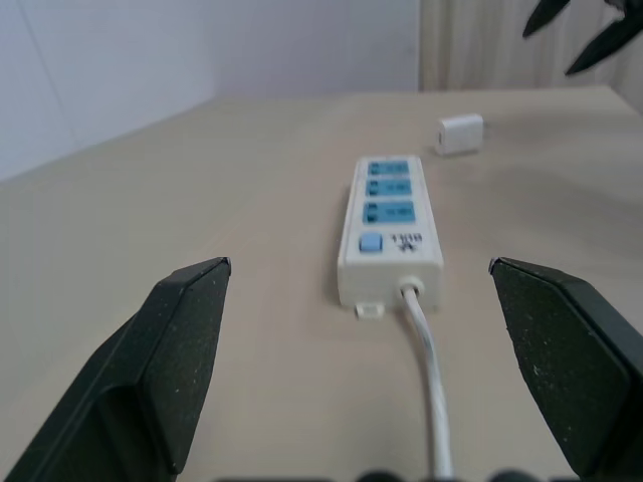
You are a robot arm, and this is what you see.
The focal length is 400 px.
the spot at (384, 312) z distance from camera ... 22 cm
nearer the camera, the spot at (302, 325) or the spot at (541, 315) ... The spot at (541, 315)
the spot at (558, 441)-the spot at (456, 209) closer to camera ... The spot at (558, 441)
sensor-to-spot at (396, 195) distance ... 27 cm
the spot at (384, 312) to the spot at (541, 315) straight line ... 14 cm
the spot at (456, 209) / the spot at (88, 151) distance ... 59 cm
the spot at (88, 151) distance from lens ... 63 cm
